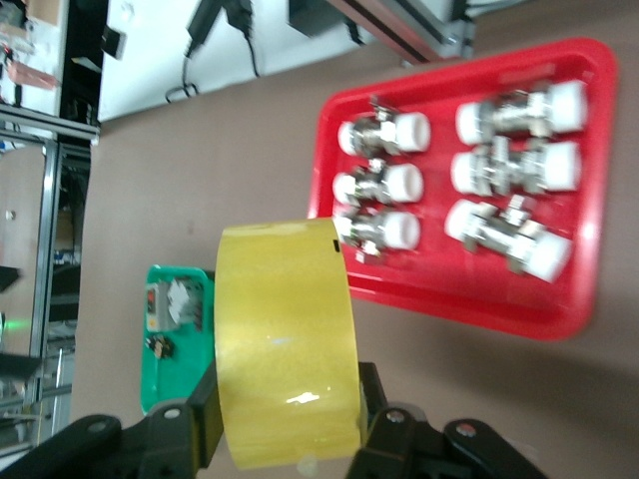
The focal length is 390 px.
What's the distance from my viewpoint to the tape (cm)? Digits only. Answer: 12.6
